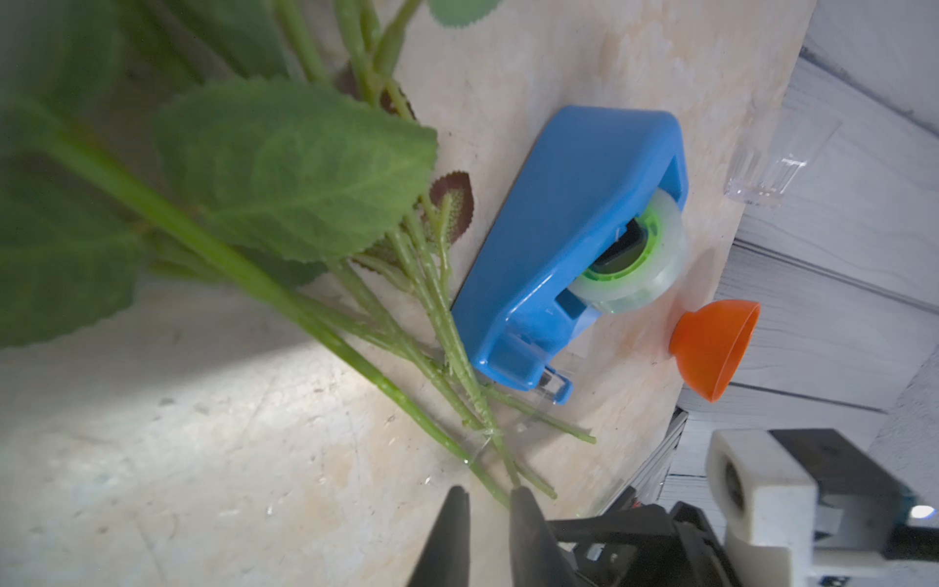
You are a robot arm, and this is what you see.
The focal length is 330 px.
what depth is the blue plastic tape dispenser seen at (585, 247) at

11.8 centimeters

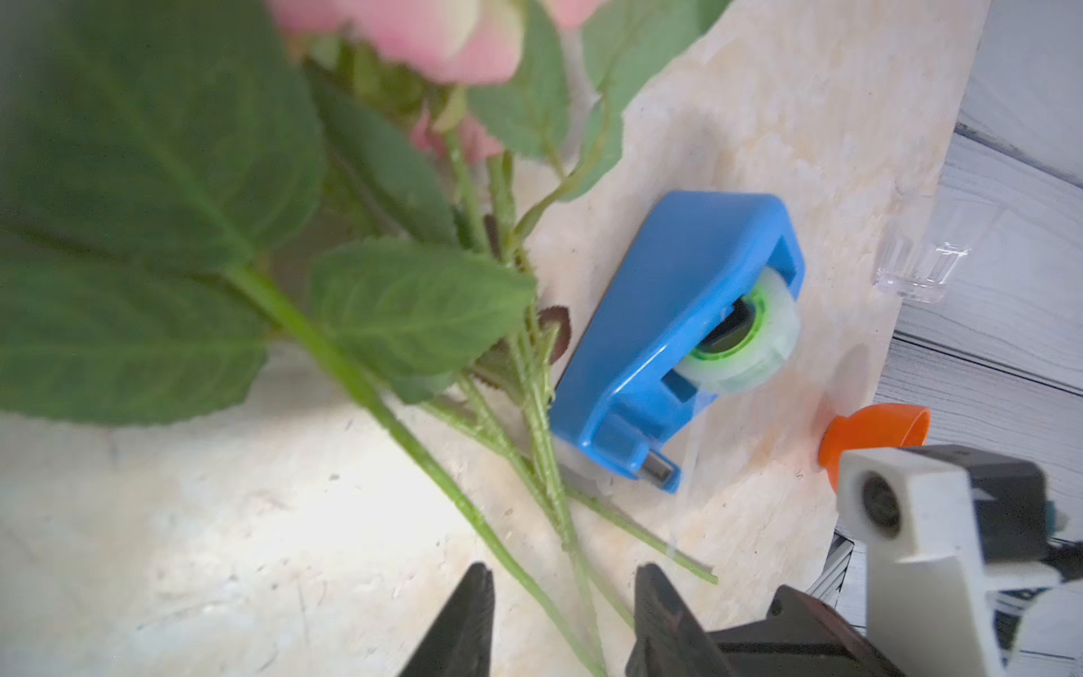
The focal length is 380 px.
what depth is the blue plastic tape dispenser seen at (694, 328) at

13.9 centimeters

